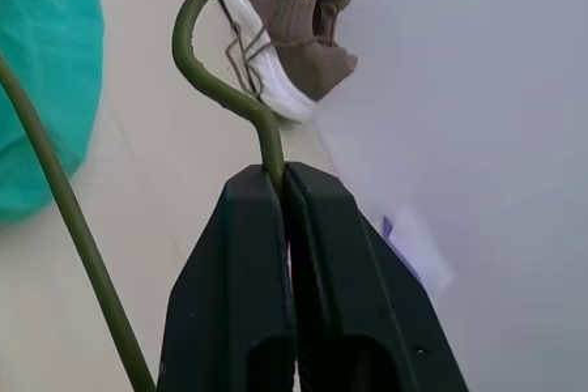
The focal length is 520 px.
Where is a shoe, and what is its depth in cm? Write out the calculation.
Location: (278, 13)
Opposite edges: (230, 20), (340, 9)
Size in the image = √((340 − 230)² + (20 − 9)²) = 111 px
True size ≈ 12.3 cm
Depth = focal length × true size / size in the image = 520 × 12.3 / 111 = 57.6 cm
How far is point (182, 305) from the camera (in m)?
0.066
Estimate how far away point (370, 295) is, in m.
0.064
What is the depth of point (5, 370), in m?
0.222
